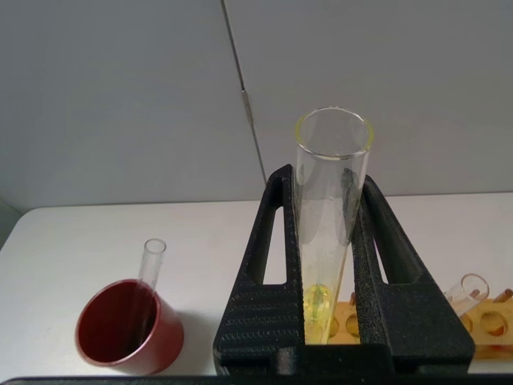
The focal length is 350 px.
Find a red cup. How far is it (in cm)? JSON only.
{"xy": [106, 325], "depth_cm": 36.6}
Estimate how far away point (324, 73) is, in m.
0.339
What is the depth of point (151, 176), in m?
0.474
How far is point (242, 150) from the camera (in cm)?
42.9
